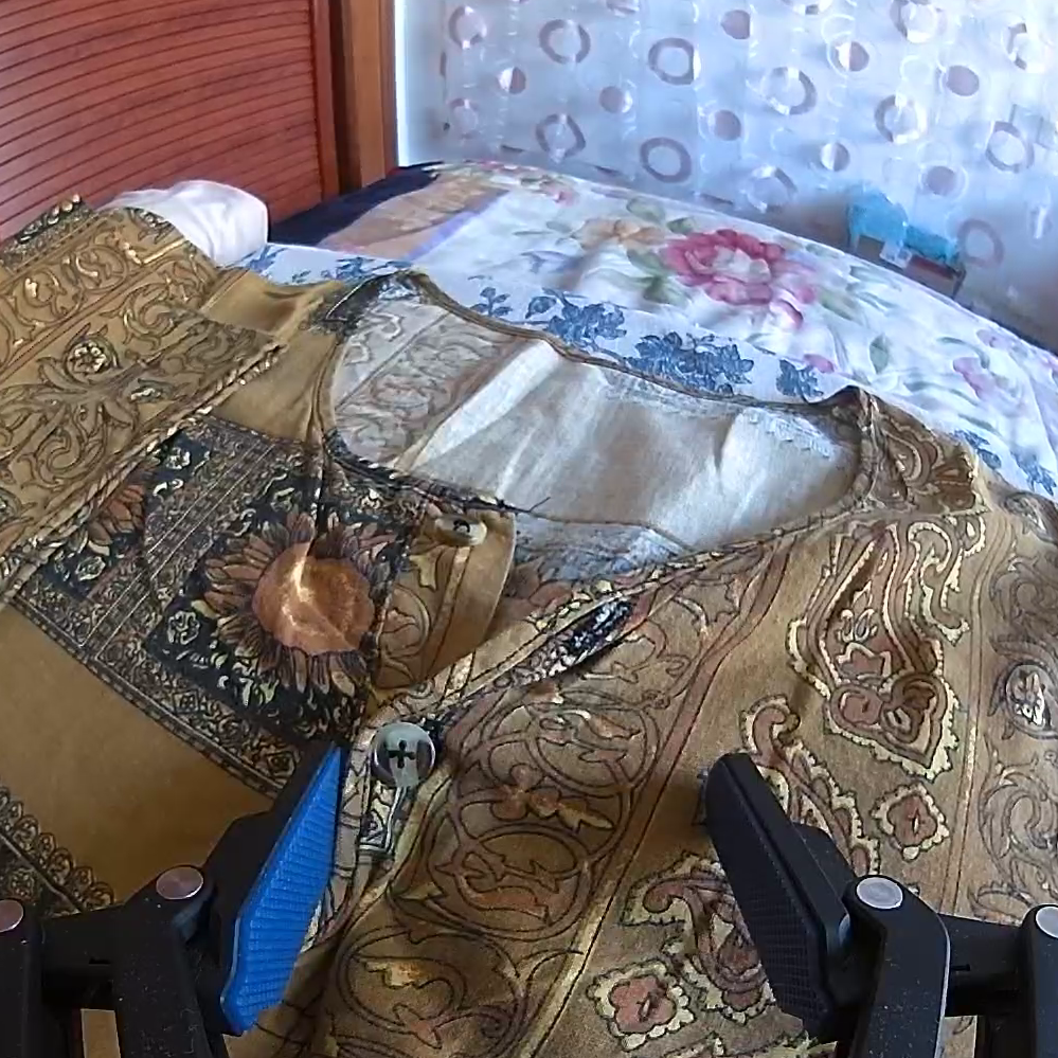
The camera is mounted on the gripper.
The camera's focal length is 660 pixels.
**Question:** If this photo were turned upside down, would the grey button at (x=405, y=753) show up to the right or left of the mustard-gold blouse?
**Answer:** Right

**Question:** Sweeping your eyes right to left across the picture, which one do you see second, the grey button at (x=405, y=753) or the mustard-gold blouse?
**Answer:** The grey button

